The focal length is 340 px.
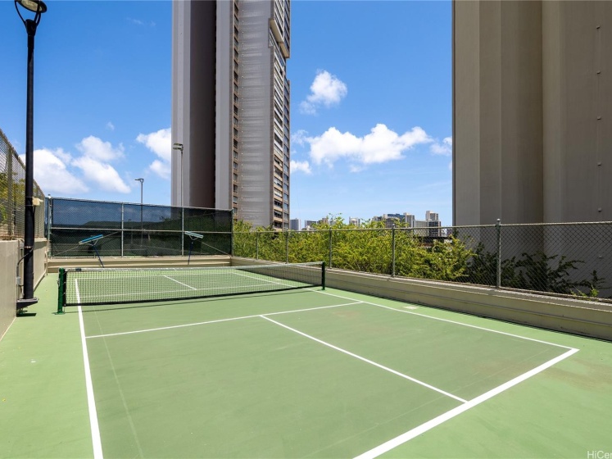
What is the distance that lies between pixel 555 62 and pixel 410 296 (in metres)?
11.1

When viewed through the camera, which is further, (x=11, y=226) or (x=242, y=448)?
(x=11, y=226)

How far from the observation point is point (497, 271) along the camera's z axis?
8116 millimetres

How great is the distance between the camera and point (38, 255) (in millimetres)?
12120

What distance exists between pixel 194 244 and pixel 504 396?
18007 millimetres

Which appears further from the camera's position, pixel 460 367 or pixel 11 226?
pixel 11 226

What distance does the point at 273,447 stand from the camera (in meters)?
3.00

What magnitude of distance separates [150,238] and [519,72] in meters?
19.5

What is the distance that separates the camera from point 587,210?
1164 cm

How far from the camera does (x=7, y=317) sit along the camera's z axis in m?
6.76

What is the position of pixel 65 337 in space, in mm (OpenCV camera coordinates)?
(-4463, 1998, 6364)

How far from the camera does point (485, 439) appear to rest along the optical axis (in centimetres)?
313

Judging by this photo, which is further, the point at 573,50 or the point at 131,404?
the point at 573,50

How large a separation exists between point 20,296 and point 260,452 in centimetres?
850

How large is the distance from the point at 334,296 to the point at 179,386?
7.02 meters

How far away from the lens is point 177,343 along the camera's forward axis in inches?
235

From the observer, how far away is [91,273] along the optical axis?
16432 mm

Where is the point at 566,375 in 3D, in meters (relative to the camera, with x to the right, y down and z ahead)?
(3.60, 2.02, 4.61)

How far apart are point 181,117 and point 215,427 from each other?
2925 inches

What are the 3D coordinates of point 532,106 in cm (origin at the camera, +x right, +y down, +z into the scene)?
(964, -520, 1422)

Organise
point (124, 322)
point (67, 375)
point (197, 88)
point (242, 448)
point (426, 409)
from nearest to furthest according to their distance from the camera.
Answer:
point (242, 448) < point (426, 409) < point (67, 375) < point (124, 322) < point (197, 88)

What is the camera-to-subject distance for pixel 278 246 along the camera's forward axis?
57.1ft

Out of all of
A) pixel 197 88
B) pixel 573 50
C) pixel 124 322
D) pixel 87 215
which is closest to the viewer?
pixel 124 322
